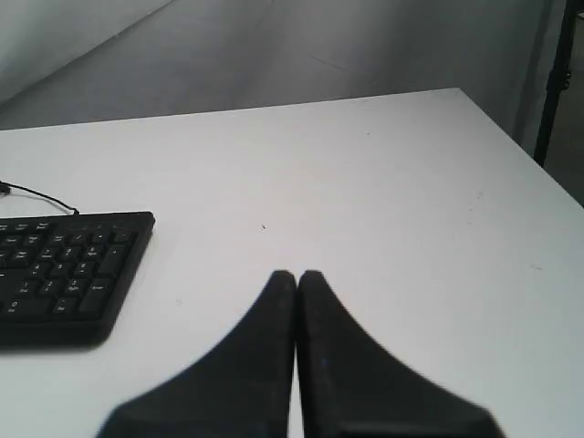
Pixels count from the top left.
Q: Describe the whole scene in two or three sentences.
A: A mostly bare white tabletop fills the view, with part of a black keyboard and its cable at the left. A plain grey surface lies behind the table, and a dark pole stands at the upper right. The dark, pointed fingers of the gripper reach in from the bottom edge.
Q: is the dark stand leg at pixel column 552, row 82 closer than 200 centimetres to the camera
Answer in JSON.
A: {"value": true}
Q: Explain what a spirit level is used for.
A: A spirit level is used to check whether a surface is perfectly horizontal or vertical.
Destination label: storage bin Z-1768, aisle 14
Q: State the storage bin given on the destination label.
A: The storage bin is Z-1768.
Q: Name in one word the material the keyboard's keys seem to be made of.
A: Plastic
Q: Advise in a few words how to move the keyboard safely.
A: Grip its edges, minding the cable.
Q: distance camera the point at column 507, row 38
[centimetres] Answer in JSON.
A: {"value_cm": 87.5}
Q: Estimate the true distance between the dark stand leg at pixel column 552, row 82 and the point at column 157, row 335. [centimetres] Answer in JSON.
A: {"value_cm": 83.4}
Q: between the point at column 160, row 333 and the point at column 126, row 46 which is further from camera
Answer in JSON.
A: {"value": "point at column 126, row 46"}
